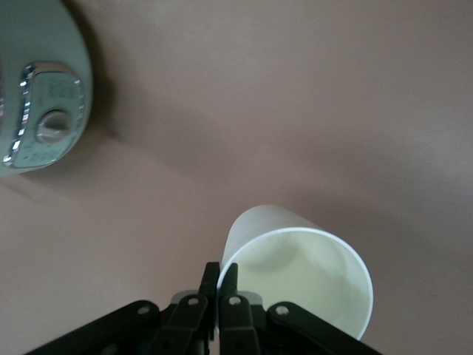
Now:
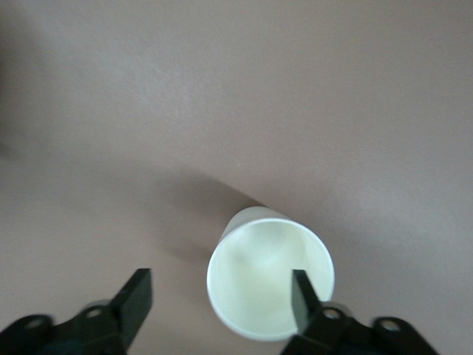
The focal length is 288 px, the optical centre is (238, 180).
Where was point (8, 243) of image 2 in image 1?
[127, 194]
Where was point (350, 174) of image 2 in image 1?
[348, 152]
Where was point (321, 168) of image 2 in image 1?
[325, 148]
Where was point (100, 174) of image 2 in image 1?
[177, 153]
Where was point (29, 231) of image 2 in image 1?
[138, 187]
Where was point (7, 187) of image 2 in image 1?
[125, 160]
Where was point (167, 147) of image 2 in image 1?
[217, 134]
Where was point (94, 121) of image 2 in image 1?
[172, 118]
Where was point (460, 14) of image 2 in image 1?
[448, 19]
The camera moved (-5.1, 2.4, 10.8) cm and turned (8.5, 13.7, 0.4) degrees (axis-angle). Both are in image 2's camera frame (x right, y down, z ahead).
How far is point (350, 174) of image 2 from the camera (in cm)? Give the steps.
Match in image 1: (348, 152)
Lens distortion: small
With the camera's turn undone = (348, 152) rotated by (-8.5, -13.7, -0.4) degrees = (274, 195)
Parallax in x = 274 - 350 = -76 px
Pixels from centre = 274 - 238 = 36 px
Depth = (focal length · move right - pixels from centre · move ahead) / parallax = (288 · (-5.1) - 36 · 10.8) / (-76) = (-1468.8 - 388.8) / (-76) = -1857.6 / (-76) = 24.4 cm
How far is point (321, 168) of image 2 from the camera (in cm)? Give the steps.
Match in image 1: (325, 148)
Lens distortion: small
With the camera's turn undone = (325, 148) rotated by (-8.5, -13.7, -0.4) degrees = (253, 191)
Parallax in x = 253 - 321 = -68 px
Pixels from centre = 253 - 238 = 15 px
Depth = (focal length · move right - pixels from centre · move ahead) / parallax = (288 · (-5.1) - 15 · 10.8) / (-68) = (-1468.8 - 162) / (-68) = -1630.8 / (-68) = 24.0 cm
